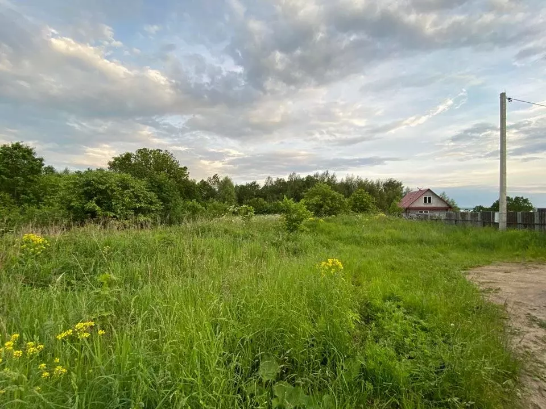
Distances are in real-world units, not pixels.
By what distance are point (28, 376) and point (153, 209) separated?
16420 mm

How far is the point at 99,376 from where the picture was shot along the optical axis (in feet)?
5.19

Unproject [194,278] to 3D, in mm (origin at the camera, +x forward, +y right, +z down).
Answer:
(3818, -1156, 1081)

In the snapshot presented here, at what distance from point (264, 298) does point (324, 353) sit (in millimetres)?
801

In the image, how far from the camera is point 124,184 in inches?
618

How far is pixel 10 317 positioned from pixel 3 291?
2.71ft

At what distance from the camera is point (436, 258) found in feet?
22.6

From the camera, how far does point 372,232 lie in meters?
10.8

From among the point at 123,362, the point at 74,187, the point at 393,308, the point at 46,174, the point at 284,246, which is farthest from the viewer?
the point at 46,174

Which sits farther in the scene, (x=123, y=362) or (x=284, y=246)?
(x=284, y=246)

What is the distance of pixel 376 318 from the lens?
3023mm

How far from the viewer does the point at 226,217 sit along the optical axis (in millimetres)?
11352

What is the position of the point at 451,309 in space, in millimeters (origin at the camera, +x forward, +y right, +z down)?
(3299, 2268, 1330)

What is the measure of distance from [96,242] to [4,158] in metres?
24.8

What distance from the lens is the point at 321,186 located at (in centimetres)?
2844

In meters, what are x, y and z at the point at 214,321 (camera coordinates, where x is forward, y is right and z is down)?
(2.45, -0.55, 1.10)

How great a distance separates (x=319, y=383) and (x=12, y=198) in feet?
94.6

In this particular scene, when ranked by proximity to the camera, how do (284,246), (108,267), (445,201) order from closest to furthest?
(108,267)
(284,246)
(445,201)

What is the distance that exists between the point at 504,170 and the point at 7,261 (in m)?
15.4

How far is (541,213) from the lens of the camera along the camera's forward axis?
10562 mm

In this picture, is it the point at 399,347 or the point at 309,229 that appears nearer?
the point at 399,347

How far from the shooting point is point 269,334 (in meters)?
2.40
